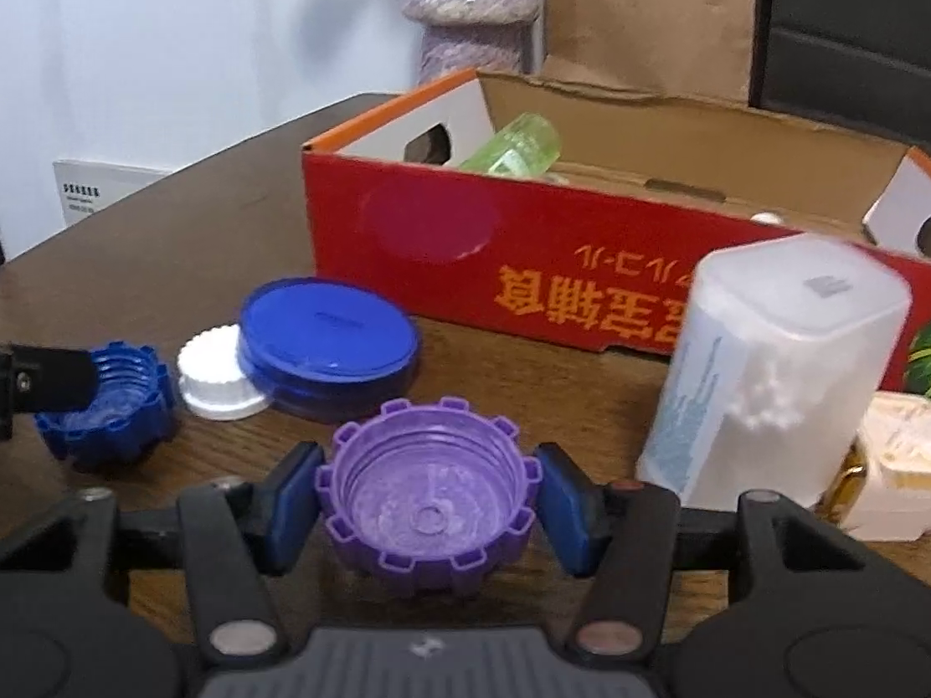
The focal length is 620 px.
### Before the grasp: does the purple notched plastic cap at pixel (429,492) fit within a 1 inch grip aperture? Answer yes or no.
no

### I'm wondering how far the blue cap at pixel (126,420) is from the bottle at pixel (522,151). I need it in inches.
8.6 inches

